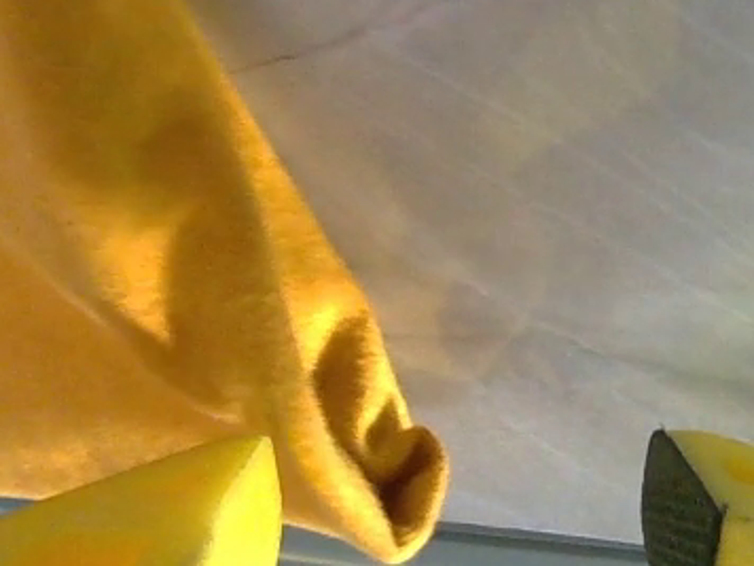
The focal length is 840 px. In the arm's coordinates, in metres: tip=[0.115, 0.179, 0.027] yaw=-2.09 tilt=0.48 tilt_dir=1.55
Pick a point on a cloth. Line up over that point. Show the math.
Cloth: pixel (60, 276)
Where the gripper would land: (527, 338)
Gap right in the image ≈ -0.063 m
Gap up in the image ≈ 0.001 m
Image right, in the arm's axes = (cos(yaw), sin(yaw)) = (cos(-2.09), sin(-2.09)) = (-0.496, -0.868)
Image up, in the arm's axes = (-sin(yaw), cos(yaw)) = (0.868, -0.496)
Move = gap right × image right + gap up × image up = -0.063 × (-0.496, -0.868) + 0.001 × (0.868, -0.496) = (0.032, 0.054) m
Target = tip + move = (0.115, 0.179) + (0.032, 0.054) = (0.147, 0.233) m
Length of the move = √(0.032² + 0.054²) = 0.063 m
Lined up before moving (within 0.02 m)? 0.063 ≥ 0.02, so no
